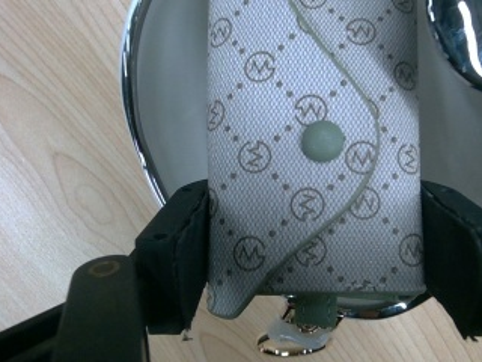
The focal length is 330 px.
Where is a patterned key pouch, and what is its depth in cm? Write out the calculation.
Position in the image: (312, 151)
Edge pixels: (208, 159), (419, 157)
Size in pixels = √((419 - 208)² + (159 - 157)²) = 211 px
True size ≈ 5.4 cm
Depth = focal length × true size / size in pixels = 330 × 5.4 / 211 = 8.4 cm
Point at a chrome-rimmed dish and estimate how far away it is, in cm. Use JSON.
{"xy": [134, 136], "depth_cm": 10.4}
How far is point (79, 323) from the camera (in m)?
0.051
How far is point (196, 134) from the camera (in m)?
0.116
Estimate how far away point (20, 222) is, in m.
0.168
